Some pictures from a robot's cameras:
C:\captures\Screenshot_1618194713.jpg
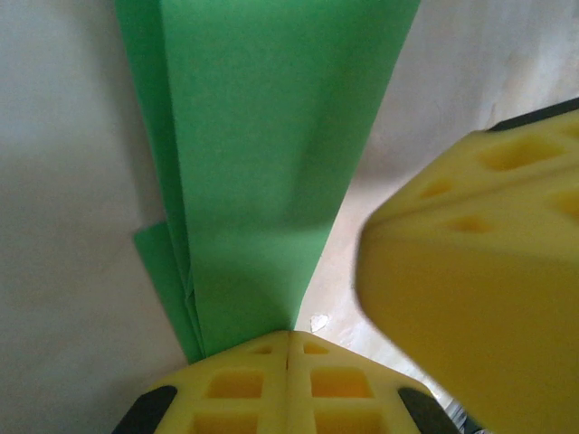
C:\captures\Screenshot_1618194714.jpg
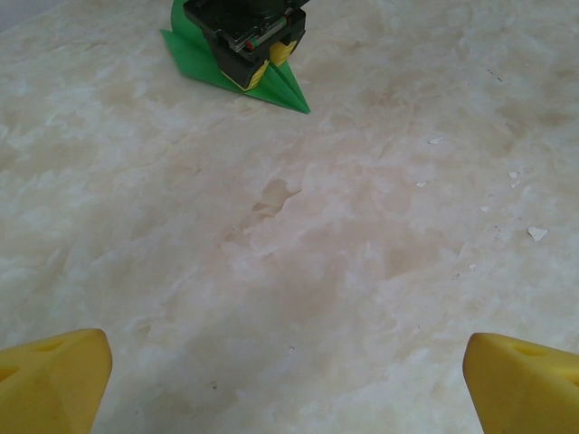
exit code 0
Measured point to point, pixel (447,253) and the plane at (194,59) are 31.9 centimetres apart.
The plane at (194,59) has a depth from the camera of 38.4 centimetres.
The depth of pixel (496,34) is 39.8 centimetres.
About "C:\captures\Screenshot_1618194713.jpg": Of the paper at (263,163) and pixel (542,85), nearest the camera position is the paper at (263,163).
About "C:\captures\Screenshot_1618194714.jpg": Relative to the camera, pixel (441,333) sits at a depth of 25.1 centimetres.
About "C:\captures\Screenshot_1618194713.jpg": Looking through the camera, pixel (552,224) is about 3.9 centimetres away.
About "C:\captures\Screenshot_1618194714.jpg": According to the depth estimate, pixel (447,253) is 27.9 centimetres from the camera.
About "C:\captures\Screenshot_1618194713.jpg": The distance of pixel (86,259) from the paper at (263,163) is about 3.3 centimetres.
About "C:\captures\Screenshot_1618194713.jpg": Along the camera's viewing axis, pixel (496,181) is 5.1 centimetres out.
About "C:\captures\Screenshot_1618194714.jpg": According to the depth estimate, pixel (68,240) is 30.2 centimetres from the camera.
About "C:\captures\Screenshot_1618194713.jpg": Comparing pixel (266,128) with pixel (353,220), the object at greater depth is pixel (353,220).
